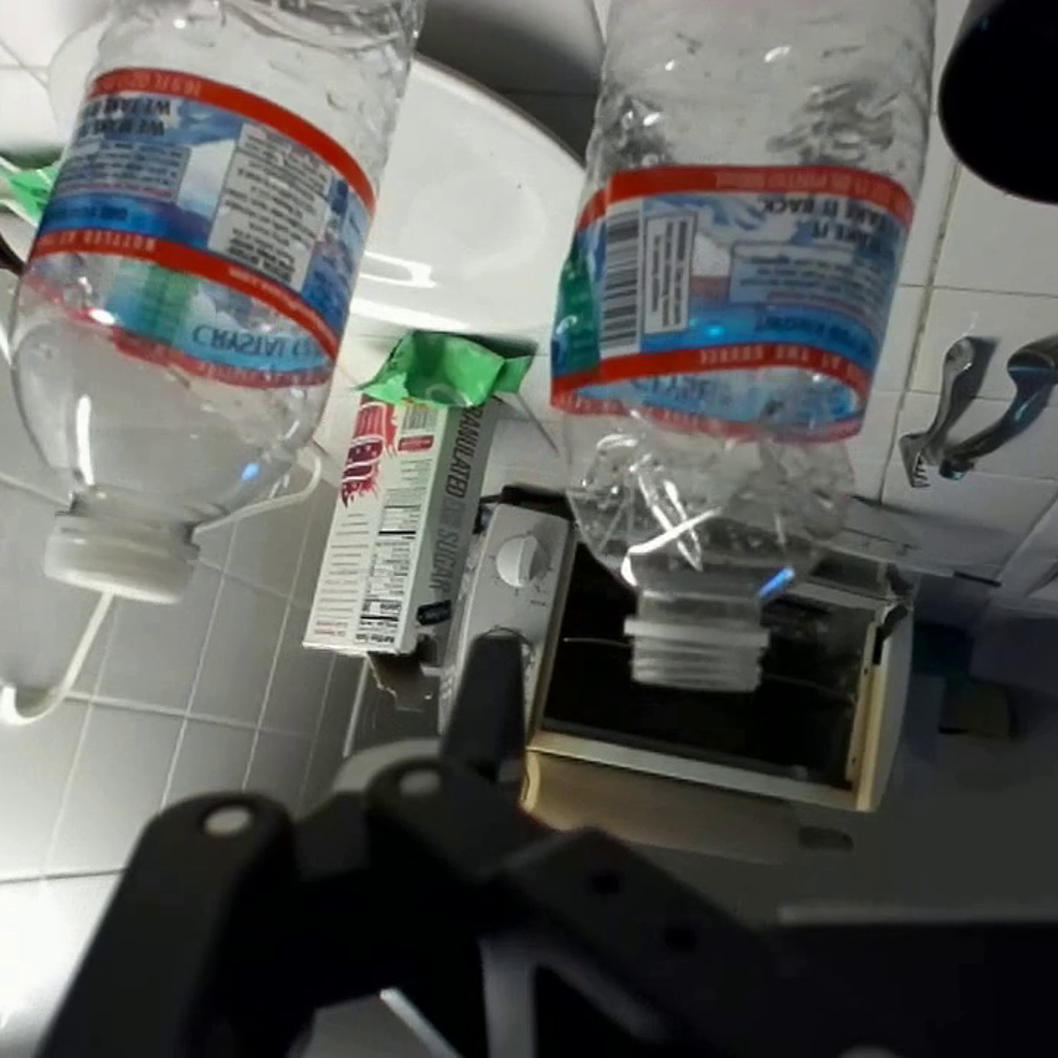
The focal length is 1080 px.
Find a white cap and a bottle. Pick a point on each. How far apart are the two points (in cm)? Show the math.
White cap: pixel (127, 560), depth: about 21.3 cm
Bottle: pixel (760, 119), depth: about 19.8 cm
Difference across the image: about 14.8 cm
Depth difference = 21.3 - 19.8 = 1.5 cm
Straight-line distance = sqrt(difference across the image^2 + depth difference^2) = sqrt(14.8^2 + 1.5^2) = 14.9 cm
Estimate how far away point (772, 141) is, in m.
0.196
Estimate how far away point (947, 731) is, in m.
1.448
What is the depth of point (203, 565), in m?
0.810
